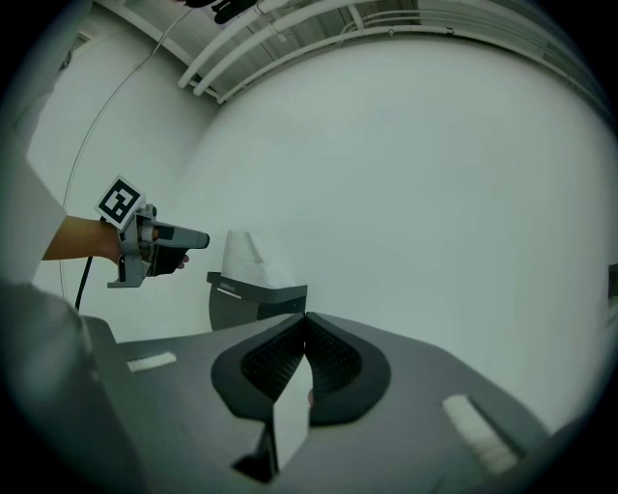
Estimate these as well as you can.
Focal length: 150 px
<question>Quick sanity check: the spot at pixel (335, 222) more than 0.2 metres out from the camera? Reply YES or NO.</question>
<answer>YES</answer>
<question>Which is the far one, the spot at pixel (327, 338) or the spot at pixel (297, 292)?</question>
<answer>spot at pixel (297, 292)</answer>
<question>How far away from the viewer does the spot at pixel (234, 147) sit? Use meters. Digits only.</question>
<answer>0.586</answer>
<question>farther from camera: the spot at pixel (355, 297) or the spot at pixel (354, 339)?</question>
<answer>spot at pixel (355, 297)</answer>
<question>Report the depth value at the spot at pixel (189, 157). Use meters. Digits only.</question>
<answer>1.001</answer>
